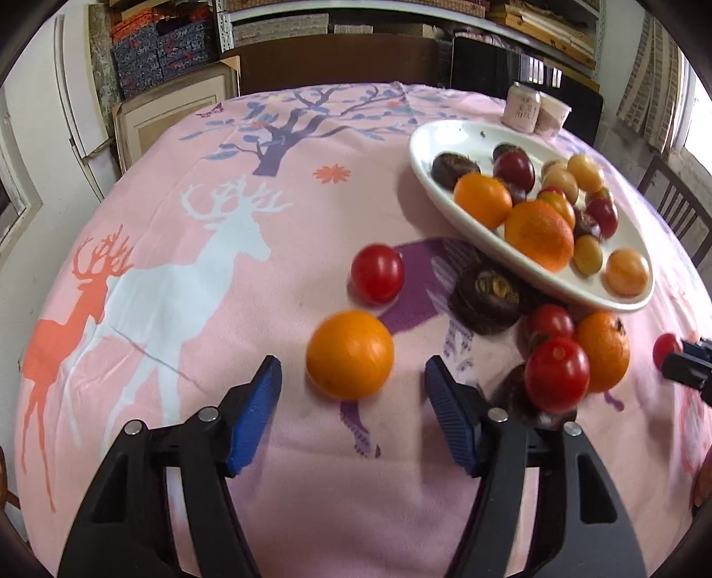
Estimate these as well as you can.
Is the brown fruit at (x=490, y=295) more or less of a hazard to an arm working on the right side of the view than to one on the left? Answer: more
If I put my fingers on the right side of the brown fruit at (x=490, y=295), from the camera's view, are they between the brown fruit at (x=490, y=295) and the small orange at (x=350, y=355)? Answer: no
